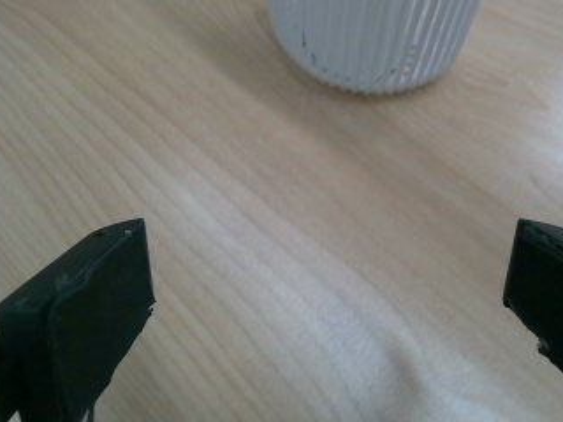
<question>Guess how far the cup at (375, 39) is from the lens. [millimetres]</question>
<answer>Close to 177mm.</answer>
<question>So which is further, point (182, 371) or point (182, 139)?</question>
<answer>Point (182, 139) sits farther back.</answer>
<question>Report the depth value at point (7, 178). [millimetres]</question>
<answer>It's about 195mm away.</answer>
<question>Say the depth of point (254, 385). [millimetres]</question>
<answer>The camera is 140mm from point (254, 385).</answer>
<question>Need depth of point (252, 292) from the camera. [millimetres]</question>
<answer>158mm.</answer>
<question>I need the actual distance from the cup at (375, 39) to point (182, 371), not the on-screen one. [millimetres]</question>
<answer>The distance is about 165mm.</answer>
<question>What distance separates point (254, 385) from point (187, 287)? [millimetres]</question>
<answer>About 48mm, straight-line.</answer>
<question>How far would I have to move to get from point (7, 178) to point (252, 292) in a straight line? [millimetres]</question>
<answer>I'd say 140mm.</answer>
